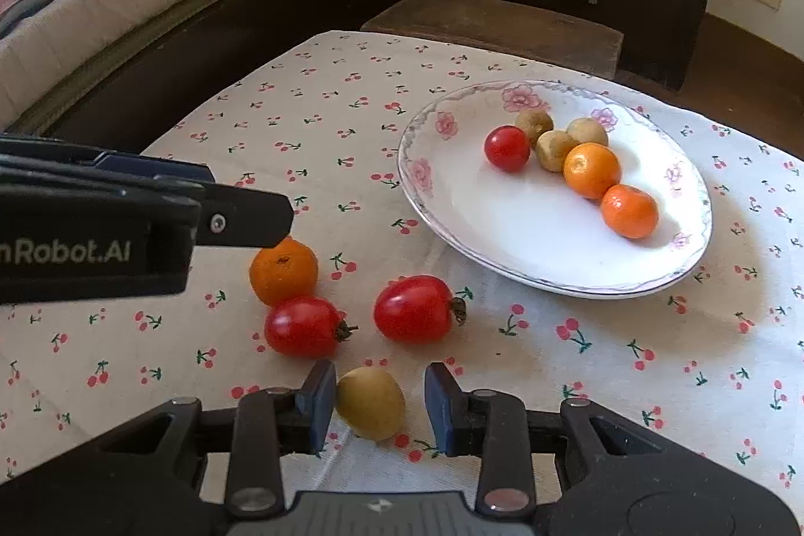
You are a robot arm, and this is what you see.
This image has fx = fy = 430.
(1) From the camera's view, would pushing the small yellow-green fruit at x=371, y=403 on its left side make it slide toward the small red tomato at x=507, y=148?
Solution: yes
(2) A laser rangefinder at the camera fires one pulse that strikes both the small yellow-green fruit at x=371, y=403 and the small red tomato at x=507, y=148. Does the reflection off the small yellow-green fruit at x=371, y=403 come back later?
Solution: no
(3) With zero at the image's left edge, would a horizontal ruler reading at the small red tomato at x=507, y=148 exceed one at the small yellow-green fruit at x=371, y=403?
Solution: yes
(4) Rotate this image 180 degrees: would the small red tomato at x=507, y=148 then appear lower than the rounder tomato at x=416, y=310?
Solution: yes
